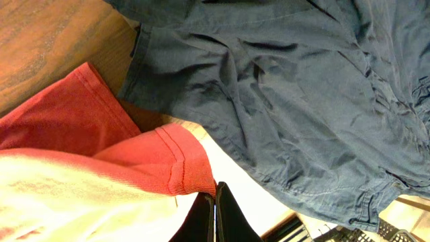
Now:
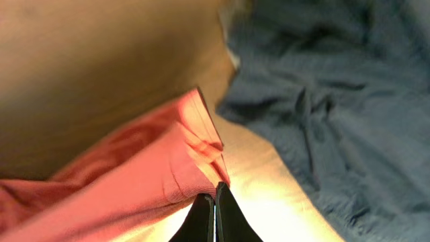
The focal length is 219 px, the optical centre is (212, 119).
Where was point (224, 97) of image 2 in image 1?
[128, 73]
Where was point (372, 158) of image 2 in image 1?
[303, 122]
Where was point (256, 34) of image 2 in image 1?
out of view
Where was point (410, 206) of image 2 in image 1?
[335, 159]
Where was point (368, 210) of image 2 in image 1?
[301, 173]
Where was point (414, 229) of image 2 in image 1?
[338, 178]
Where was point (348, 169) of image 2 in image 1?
[281, 136]
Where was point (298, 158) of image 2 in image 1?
[230, 134]
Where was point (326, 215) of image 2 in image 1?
[264, 185]
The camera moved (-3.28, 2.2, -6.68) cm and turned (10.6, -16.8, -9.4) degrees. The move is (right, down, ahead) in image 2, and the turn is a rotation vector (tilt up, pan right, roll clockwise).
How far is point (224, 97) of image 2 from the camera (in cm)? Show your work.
In image 1: (128, 73)
Lens distortion: small
With the camera's turn undone = (128, 73) rotated by (-10.6, 16.8, 9.4) degrees = (202, 109)
Parallax in x = 202 - 224 = -22 px
Pixels from centre = 202 - 212 = -10 px
Depth = (focal length * move right - pixels from centre * move ahead) / parallax = (219 * (-3.28) - (-10) * (-6.68)) / (-22) = (-718.32 - 66.8) / (-22) = -785.12 / (-22) = 35.7 cm
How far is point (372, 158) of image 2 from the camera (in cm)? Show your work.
In image 1: (303, 122)
Lens distortion: small
With the camera's turn undone = (303, 122) rotated by (-10.6, 16.8, 9.4) degrees = (390, 192)
Parallax in y = 192 - 158 = 34 px
Pixels from centre = 192 - 119 = 73 px
Depth = (focal length * move down - pixels from centre * move ahead) / parallax = (219 * 2.2 - 73 * (-6.68)) / 34 = (481.8 - (-487.64)) / 34 = 969.44 / 34 = 28.5 cm
